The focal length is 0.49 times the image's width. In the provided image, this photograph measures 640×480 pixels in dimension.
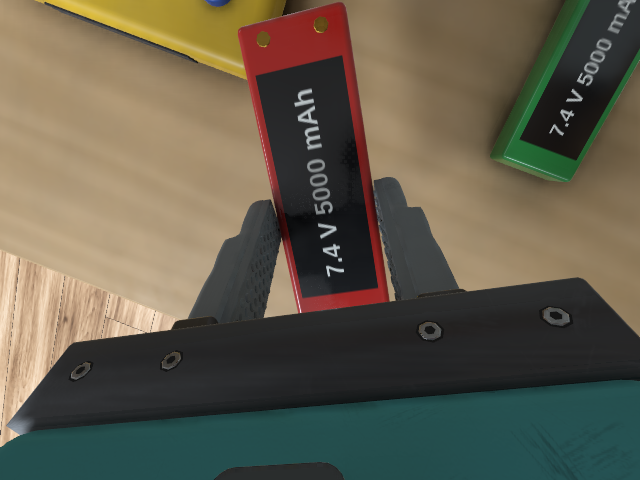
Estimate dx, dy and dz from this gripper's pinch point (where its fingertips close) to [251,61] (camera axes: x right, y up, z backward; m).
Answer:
(-0.031, 0.059, 0.017)

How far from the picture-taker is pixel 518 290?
0.200 ft

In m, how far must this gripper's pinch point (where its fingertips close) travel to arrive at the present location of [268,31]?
0.076

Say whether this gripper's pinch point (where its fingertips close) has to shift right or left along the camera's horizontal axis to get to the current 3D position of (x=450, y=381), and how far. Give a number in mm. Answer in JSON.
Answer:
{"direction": "right", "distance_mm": 18}

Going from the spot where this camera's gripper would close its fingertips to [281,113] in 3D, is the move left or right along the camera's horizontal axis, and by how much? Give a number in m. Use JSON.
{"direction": "left", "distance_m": 0.019}

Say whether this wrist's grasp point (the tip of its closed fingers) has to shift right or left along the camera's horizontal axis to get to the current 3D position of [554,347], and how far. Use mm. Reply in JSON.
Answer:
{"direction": "right", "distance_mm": 34}

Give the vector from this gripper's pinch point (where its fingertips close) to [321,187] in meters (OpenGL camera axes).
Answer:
(-0.002, 0.008, 0.007)

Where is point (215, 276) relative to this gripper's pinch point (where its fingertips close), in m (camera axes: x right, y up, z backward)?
(-0.037, -0.027, 0.044)

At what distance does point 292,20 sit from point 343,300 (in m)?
0.122

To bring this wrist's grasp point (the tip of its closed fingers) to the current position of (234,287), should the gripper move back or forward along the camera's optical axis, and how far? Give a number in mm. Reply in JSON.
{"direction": "back", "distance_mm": 50}

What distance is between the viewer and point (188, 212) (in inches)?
10.23

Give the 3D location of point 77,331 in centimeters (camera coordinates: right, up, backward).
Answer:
(-102.6, -38.7, -137.7)

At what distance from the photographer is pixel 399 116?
22.6cm

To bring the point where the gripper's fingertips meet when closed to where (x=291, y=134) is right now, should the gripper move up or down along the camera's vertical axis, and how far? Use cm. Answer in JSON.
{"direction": "up", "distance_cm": 3.1}

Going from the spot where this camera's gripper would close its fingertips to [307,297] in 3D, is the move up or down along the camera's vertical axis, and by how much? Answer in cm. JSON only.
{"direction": "down", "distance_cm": 4.3}

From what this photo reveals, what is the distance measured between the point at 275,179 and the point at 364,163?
0.131 ft

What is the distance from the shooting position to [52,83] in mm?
247

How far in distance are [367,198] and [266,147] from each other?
0.050m

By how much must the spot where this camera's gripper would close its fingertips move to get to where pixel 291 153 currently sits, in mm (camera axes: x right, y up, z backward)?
(-15, 23, 9)

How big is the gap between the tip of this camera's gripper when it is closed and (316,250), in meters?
0.020
